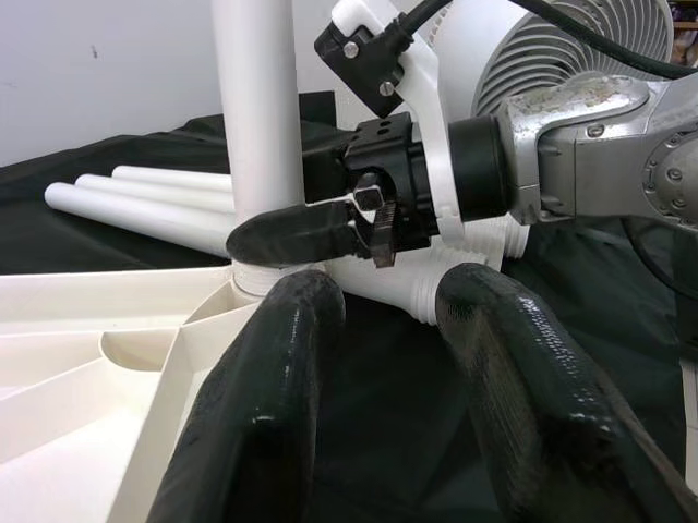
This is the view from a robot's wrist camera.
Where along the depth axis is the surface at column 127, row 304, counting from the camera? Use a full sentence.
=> The range from the camera to the surface at column 127, row 304 is 0.264 metres.
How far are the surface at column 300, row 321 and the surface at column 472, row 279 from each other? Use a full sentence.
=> The distance of the surface at column 300, row 321 from the surface at column 472, row 279 is about 0.037 metres.
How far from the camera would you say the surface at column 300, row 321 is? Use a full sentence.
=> The camera is separated from the surface at column 300, row 321 by 0.072 metres.
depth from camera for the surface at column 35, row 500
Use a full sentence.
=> The surface at column 35, row 500 lies at roughly 0.174 metres from the camera.
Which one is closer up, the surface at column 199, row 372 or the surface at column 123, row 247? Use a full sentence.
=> Of the surface at column 199, row 372 and the surface at column 123, row 247, the camera is closer to the surface at column 199, row 372.
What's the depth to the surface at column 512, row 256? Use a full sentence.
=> The picture puts the surface at column 512, row 256 at a depth of 0.322 metres.
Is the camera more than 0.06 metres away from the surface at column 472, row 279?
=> Yep
